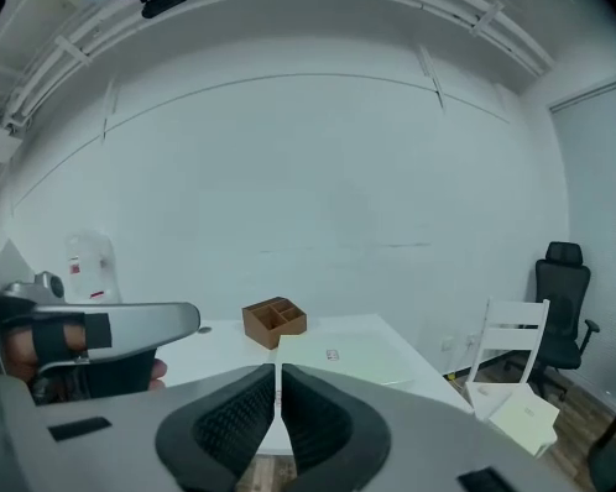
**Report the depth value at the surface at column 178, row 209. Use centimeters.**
93.1

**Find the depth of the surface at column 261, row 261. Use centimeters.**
97.9

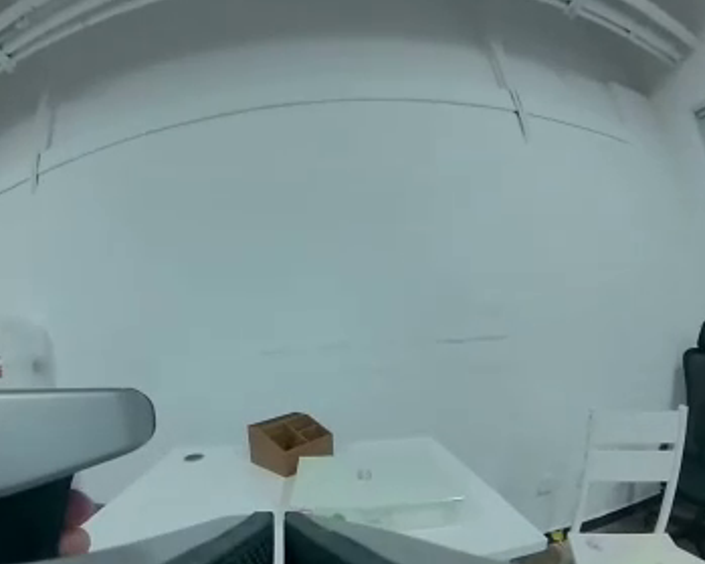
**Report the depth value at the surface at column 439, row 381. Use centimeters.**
118.0

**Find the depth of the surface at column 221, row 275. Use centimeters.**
114.5

